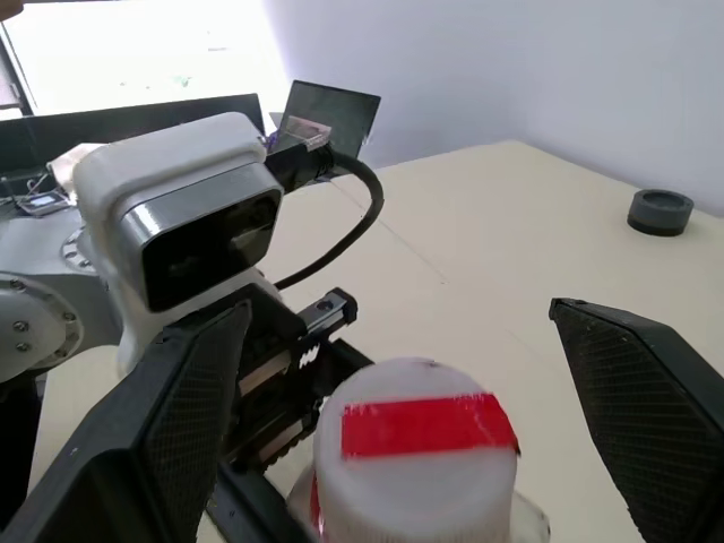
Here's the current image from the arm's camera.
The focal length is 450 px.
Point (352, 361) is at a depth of 16.6 centimetres.
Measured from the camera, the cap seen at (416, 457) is 8.8 centimetres away.
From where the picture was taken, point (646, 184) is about 64.7 centimetres away.
